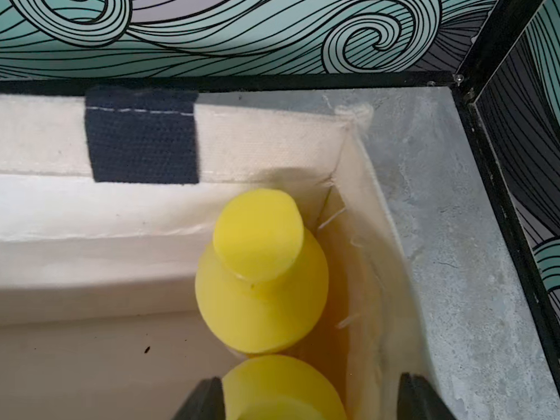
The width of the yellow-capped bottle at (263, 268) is 1.9 inches.
